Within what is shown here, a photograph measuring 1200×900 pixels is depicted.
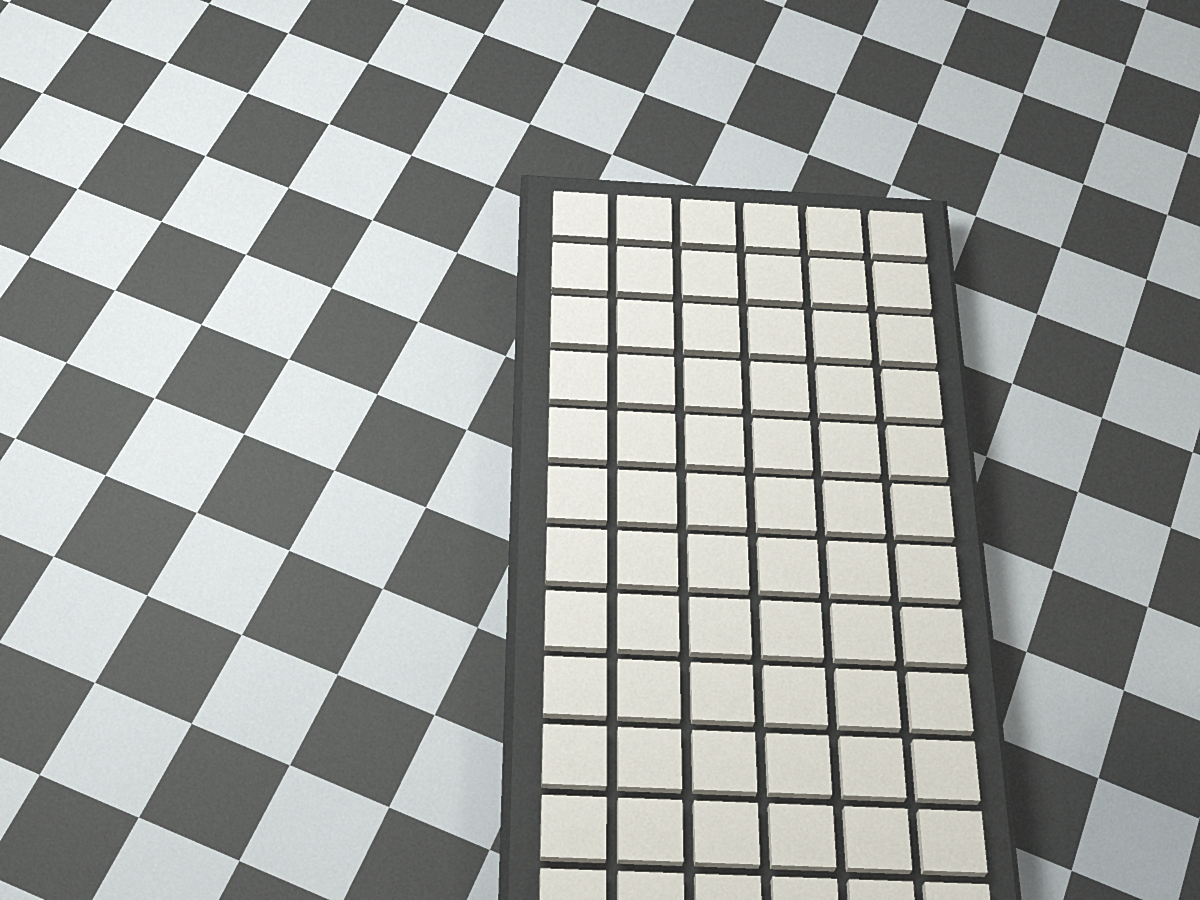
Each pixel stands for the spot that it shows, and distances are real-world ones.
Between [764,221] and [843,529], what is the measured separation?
10.5 cm

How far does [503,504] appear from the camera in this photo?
56.9cm

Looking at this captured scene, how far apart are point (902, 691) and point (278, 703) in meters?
0.163

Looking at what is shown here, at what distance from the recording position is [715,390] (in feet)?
1.886

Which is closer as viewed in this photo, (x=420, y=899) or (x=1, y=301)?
(x=420, y=899)

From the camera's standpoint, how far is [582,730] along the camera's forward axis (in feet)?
1.697

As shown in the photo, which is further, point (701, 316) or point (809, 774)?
point (701, 316)

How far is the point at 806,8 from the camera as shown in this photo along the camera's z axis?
67.8cm

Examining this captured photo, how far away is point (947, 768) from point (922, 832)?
0.063 feet

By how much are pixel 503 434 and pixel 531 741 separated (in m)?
0.101

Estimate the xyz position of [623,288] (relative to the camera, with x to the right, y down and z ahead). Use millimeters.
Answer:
(7, -47, 590)

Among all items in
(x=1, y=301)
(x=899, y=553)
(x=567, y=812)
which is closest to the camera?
(x=567, y=812)

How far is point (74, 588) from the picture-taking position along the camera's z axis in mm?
543

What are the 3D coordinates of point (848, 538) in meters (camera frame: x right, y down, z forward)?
(0.068, 0.024, 0.557)

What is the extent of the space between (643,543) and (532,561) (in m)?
0.030

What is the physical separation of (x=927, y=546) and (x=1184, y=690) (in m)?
0.081

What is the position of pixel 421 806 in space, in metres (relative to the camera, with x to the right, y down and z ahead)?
(-0.045, 0.091, 0.521)

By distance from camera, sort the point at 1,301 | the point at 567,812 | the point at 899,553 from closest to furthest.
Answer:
the point at 567,812
the point at 899,553
the point at 1,301

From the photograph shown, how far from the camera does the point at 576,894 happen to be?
495 mm

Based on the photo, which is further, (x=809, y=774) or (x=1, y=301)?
(x=1, y=301)

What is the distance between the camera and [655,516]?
1.810 feet

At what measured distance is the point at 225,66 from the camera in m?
0.642

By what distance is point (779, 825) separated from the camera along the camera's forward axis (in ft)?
1.670
